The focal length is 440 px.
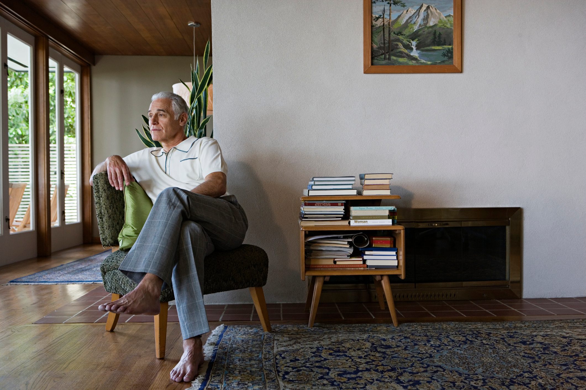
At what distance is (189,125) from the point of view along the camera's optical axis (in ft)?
10.4

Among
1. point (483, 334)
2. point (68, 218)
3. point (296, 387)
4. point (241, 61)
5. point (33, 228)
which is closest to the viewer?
point (296, 387)

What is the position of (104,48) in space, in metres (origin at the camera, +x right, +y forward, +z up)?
(-2.42, 5.66, 1.89)

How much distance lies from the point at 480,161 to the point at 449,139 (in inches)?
9.2

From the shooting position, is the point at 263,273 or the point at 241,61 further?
the point at 241,61

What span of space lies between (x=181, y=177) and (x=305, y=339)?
39.4 inches

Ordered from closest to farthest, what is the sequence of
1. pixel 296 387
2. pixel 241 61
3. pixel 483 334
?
pixel 296 387 → pixel 483 334 → pixel 241 61

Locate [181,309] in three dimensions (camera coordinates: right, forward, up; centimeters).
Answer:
(-41, 164, -42)

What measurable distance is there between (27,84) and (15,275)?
80.8 inches

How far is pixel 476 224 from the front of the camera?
2668 mm

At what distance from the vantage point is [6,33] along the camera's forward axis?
4121 millimetres

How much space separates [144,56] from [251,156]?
165 inches

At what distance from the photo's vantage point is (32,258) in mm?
4539

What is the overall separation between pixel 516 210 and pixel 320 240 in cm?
131

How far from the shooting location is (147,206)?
81.0 inches

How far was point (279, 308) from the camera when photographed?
253 centimetres

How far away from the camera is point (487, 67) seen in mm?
2662

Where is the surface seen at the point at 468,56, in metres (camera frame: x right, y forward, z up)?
(1.06, 2.66, 0.83)

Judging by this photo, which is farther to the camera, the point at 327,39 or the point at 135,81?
the point at 135,81

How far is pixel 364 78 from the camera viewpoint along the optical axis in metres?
2.63

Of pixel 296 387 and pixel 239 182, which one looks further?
pixel 239 182

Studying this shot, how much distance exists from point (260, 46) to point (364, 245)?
1.30 metres

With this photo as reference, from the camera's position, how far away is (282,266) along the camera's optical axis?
2.64m
